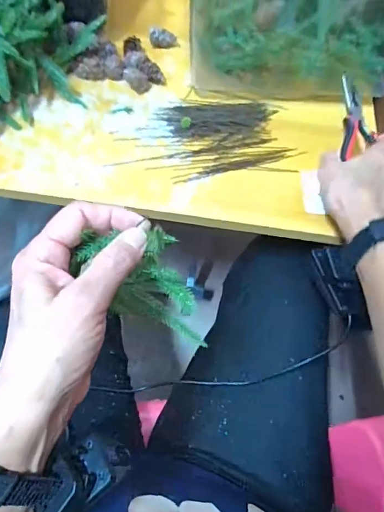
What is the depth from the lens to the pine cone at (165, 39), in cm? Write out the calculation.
Edges: (149, 38), (177, 38)
Real span across the view ≈ 3.8 cm
Apparent span = 177 − 149 = 28 px
Focal length ≈ 410 px
Depth = focal length × real span ÷ apparent span = 410 × 3.8 ÷ 28 = 55.6 cm
